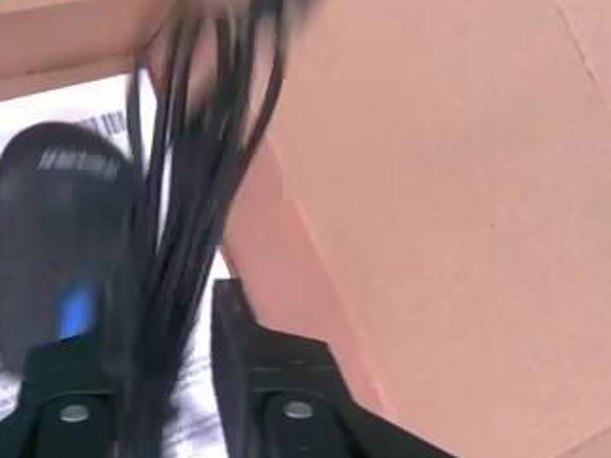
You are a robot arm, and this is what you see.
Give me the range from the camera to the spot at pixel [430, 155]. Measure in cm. ~35.8 cm
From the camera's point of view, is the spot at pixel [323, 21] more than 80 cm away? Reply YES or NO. NO
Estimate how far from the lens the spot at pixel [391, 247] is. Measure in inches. ~13.1 in
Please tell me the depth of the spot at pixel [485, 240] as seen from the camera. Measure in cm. ~36.0 cm
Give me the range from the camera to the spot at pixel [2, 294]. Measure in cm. ~29.1 cm
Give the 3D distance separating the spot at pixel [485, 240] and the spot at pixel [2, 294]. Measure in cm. ~19.6 cm
